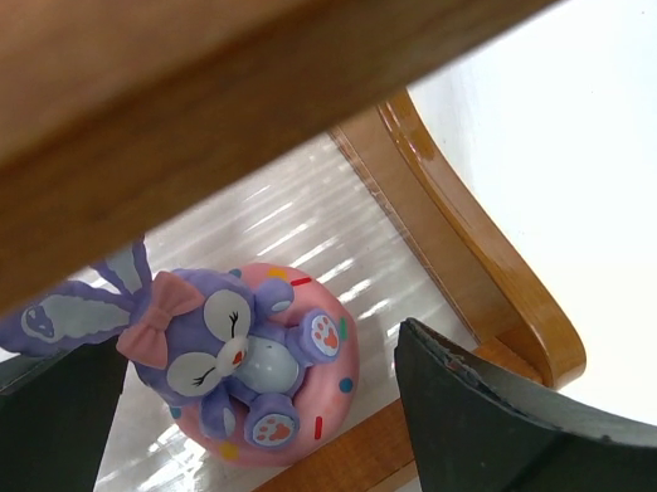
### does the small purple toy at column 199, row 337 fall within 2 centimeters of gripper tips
No.

